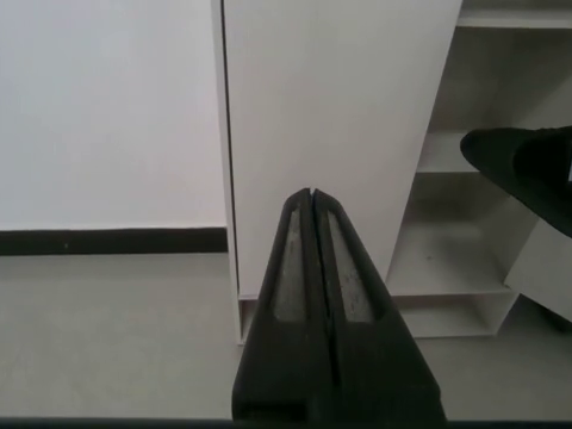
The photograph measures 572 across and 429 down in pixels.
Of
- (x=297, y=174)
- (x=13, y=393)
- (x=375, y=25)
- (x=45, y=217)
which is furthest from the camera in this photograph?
(x=45, y=217)

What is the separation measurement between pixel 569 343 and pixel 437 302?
0.24m

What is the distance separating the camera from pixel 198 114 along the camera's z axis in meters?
0.64

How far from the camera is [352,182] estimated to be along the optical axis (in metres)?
0.46

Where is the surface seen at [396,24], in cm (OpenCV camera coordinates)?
(10.2, -17.7, 36.3)

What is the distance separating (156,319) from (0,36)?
0.50 metres

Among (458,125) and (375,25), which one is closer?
(375,25)

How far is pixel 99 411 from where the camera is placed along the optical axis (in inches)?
21.93

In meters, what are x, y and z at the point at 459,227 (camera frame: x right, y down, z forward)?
(0.320, 0.023, 0.722)

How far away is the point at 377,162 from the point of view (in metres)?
0.45

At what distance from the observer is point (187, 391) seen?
0.59m

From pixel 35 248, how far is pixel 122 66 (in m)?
0.40

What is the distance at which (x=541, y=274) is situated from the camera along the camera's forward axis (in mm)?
574

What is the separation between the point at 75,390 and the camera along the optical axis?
0.58 m

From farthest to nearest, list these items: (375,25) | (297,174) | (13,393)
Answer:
(13,393) → (297,174) → (375,25)

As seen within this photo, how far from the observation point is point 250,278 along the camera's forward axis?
0.54 meters

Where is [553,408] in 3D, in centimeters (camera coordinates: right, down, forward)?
(43.2, 31.3, 62.2)

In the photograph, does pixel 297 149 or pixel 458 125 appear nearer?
pixel 297 149

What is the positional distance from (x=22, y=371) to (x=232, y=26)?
616mm

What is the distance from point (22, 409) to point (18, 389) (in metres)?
0.04

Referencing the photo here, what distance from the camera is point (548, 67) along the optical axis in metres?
0.54

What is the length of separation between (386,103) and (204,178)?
0.39 metres
